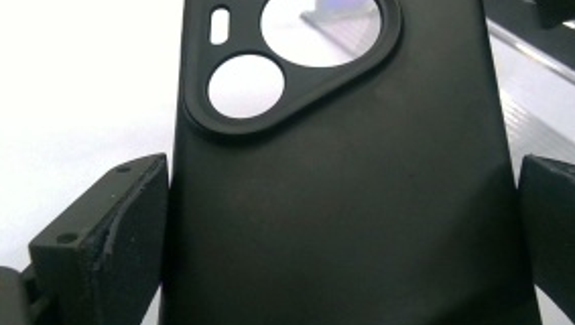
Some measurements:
(1) The spot at (31,5) vs the case at (344,214): is the first one nearer the camera? Reply YES or NO.
Solution: NO.
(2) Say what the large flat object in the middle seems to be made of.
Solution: Matte plastic or silicone
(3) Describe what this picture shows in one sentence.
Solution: A black phone case with camera cutouts sits between two dark gripper fingers, above a bright white surface.
(4) What is the distance between the camera and the spot at (492,110)? Tell me briefly.
Solution: 9.2 cm or so.
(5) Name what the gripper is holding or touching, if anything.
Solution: A black phone case
(6) Which is at less depth: the spot at (98,112) or the spot at (425,133)? Tell me briefly.
Solution: The spot at (425,133) is nearer the lens.
